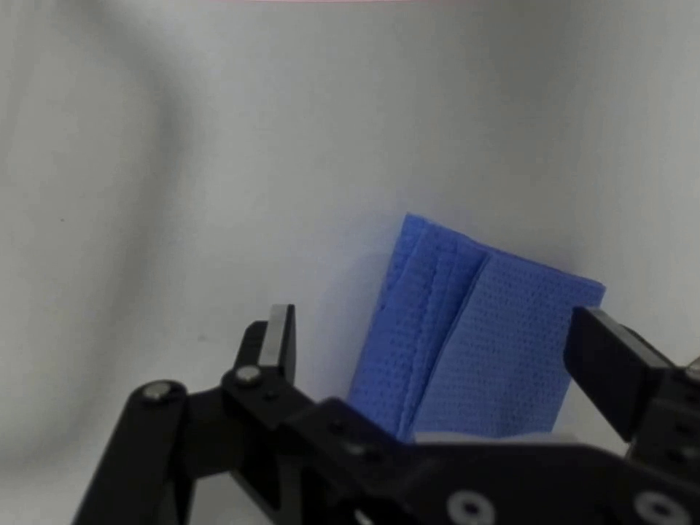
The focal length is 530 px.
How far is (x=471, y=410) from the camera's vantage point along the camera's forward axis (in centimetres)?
22.3

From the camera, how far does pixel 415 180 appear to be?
19.6 centimetres

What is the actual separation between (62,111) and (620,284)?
0.266 metres

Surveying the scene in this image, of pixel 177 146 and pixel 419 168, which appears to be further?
pixel 419 168

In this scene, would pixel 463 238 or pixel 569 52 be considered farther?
pixel 569 52

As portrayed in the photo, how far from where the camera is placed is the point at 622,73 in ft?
0.820

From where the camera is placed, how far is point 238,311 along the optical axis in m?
0.168

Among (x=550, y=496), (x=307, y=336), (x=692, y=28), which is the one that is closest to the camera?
(x=550, y=496)

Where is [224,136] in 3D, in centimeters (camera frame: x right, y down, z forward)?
(-3.7, -3.6, 15.4)

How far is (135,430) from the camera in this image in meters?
0.097

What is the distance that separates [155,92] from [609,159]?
0.209 metres

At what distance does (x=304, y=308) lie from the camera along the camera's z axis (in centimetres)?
18.1

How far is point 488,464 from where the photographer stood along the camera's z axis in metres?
0.094

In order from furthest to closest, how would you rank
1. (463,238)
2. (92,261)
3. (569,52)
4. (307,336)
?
(569,52), (463,238), (307,336), (92,261)

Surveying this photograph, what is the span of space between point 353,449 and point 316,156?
107 millimetres

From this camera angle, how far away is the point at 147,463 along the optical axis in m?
0.090

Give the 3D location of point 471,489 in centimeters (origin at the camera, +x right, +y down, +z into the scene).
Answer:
(1.8, 3.3, 7.9)

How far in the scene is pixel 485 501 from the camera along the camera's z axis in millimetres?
76

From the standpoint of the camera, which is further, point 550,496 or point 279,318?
point 279,318

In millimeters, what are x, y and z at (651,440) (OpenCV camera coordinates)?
(51, 30, 92)

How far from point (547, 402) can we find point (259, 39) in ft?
0.649

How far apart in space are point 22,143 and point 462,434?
0.610 ft

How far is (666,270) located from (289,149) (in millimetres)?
245
